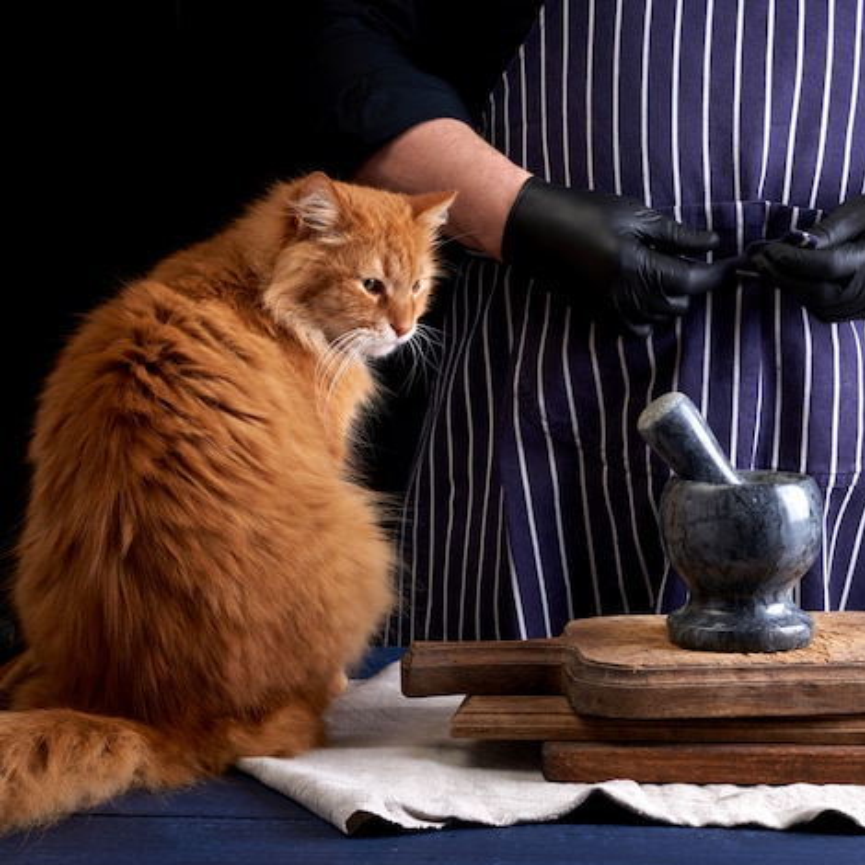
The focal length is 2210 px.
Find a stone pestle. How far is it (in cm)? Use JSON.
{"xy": [685, 440], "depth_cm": 146.8}
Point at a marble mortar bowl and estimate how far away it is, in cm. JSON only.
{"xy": [742, 560], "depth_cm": 145.1}
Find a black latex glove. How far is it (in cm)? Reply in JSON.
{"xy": [610, 254], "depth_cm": 184.5}
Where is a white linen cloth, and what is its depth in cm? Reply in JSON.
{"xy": [512, 783], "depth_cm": 144.1}
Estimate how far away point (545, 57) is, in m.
1.99
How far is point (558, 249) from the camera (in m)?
1.88
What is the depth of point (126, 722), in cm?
148.7
